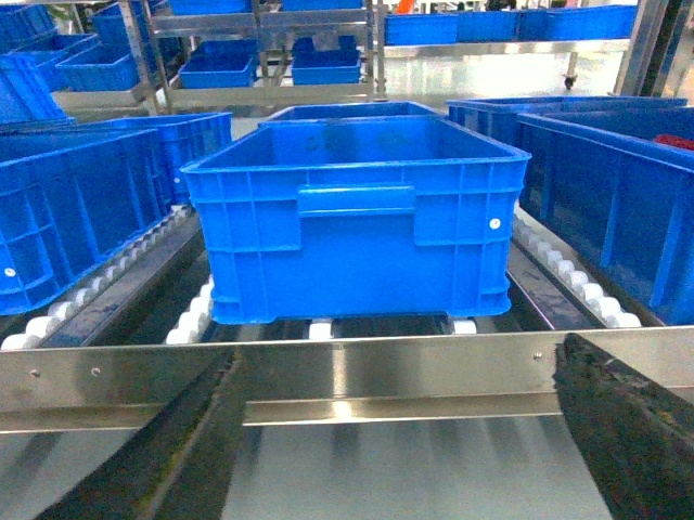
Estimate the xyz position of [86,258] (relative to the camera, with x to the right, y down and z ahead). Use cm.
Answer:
(-36.6, -1.4, 59.8)

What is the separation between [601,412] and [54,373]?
0.474 m

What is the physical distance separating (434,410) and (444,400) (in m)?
0.013

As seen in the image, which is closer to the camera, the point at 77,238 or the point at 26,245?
the point at 26,245

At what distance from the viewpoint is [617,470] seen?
3.01 inches

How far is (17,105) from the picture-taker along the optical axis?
104.5 cm

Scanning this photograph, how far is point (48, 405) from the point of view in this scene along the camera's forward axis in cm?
42.7

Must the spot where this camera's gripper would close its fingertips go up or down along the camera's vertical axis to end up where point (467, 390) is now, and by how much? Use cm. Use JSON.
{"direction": "down", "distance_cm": 9.3}

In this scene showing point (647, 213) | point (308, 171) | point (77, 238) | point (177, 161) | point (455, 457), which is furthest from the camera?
point (177, 161)

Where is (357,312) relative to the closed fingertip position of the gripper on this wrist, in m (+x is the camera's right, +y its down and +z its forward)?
(-0.004, 0.023, 0.352)

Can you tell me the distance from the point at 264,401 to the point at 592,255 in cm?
45.5

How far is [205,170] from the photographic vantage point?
389 millimetres

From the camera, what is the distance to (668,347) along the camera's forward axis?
39.3 cm

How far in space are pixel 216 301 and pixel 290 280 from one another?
81 mm

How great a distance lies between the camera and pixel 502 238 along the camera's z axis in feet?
1.371

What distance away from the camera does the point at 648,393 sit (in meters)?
0.080

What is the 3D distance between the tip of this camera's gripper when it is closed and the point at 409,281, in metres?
0.339

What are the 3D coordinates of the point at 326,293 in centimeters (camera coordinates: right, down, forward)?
(-2.6, 2.5, 44.2)

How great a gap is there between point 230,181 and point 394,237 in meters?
0.158

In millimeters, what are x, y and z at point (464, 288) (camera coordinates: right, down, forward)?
(113, 21, 439)

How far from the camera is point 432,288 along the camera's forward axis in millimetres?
441

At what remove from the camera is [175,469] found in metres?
0.070

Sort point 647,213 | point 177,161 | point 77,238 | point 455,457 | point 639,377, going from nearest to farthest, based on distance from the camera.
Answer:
point 639,377, point 647,213, point 77,238, point 455,457, point 177,161

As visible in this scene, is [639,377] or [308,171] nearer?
[639,377]

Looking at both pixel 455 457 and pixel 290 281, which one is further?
pixel 455 457

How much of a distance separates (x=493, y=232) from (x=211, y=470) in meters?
0.376

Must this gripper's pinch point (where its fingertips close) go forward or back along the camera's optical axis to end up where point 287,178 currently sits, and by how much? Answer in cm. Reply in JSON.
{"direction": "forward", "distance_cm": 28.6}
